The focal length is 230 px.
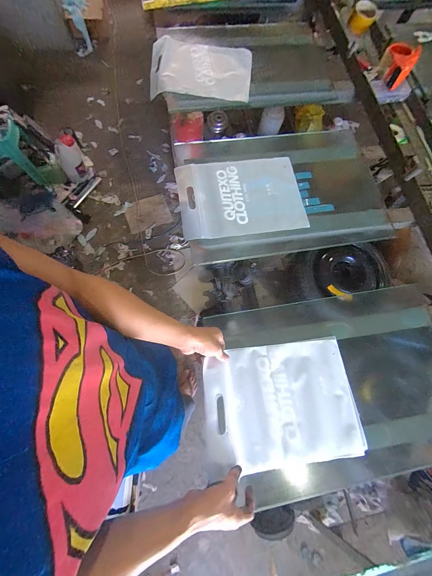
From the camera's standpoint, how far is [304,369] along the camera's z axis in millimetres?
588

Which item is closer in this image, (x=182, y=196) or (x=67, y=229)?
(x=182, y=196)

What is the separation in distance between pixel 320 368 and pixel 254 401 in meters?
0.18

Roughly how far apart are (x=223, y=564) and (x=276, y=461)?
1.25m

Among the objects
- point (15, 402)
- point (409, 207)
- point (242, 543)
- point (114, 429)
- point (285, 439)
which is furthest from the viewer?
point (242, 543)

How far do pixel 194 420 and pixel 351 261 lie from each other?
119.1 centimetres

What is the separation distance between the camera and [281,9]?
0.93 meters

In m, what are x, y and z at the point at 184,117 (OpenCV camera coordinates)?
(-0.162, -0.868, 1.134)

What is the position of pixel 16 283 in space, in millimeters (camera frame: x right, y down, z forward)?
(-186, -5, 212)

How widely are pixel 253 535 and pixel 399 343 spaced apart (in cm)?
124.8

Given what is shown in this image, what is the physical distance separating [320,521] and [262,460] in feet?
3.77

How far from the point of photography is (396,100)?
0.82 m

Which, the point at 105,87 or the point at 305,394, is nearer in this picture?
the point at 305,394

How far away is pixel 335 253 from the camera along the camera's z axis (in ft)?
3.96

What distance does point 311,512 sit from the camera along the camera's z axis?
1282mm

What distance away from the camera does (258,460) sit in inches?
21.04

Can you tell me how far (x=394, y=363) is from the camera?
106.0 centimetres

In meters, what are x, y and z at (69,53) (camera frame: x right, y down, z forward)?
(-1.194, -1.919, 1.772)

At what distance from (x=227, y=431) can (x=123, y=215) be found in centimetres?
144.7

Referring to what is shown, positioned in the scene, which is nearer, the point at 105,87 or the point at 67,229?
the point at 67,229

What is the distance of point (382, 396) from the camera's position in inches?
39.98

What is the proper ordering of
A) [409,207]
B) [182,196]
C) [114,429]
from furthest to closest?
[409,207] > [182,196] > [114,429]

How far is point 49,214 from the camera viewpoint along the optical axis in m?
1.41
